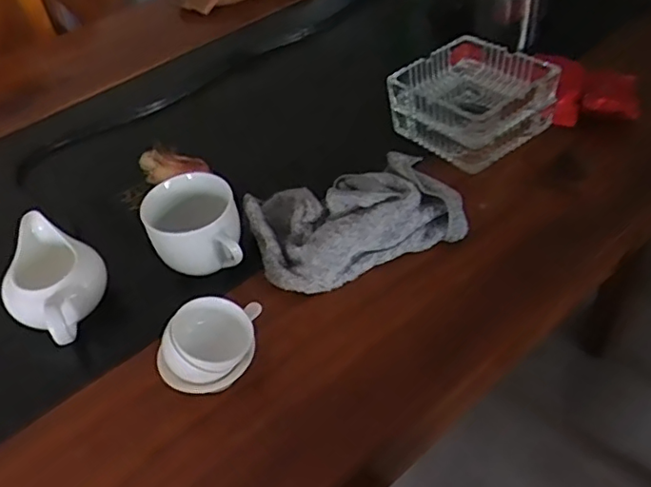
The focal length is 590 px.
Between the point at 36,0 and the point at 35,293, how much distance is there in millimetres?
1253

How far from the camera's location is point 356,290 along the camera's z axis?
480 millimetres

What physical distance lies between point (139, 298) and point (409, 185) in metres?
0.254

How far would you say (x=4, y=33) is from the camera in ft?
4.771

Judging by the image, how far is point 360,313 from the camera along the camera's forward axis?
1.556 ft

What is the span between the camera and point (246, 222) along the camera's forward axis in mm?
510

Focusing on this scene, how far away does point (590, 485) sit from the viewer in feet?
3.465

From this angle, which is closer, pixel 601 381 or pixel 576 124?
pixel 576 124

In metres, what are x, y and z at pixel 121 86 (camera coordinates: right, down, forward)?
(-0.257, -0.198, 0.745)

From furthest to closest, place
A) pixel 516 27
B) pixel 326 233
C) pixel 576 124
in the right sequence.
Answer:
pixel 516 27, pixel 576 124, pixel 326 233

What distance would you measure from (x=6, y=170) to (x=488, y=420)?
2.941 feet

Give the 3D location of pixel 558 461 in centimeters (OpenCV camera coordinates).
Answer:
(42.4, 39.8, 107.7)

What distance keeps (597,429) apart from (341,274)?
1010 millimetres

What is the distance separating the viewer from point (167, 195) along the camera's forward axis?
0.489 meters

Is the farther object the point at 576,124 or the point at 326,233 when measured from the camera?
the point at 576,124

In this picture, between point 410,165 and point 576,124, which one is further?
point 576,124

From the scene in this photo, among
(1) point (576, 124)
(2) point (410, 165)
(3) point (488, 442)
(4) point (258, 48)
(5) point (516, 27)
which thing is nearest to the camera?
(2) point (410, 165)

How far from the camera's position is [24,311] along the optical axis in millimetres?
457

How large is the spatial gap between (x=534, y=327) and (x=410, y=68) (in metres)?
0.278

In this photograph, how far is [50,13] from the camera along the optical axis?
4.713 ft

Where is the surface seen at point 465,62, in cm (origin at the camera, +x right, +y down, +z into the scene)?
(15.0, -19.4, 63.2)

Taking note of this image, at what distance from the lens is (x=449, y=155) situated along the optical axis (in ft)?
1.889

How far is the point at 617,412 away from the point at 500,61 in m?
0.899
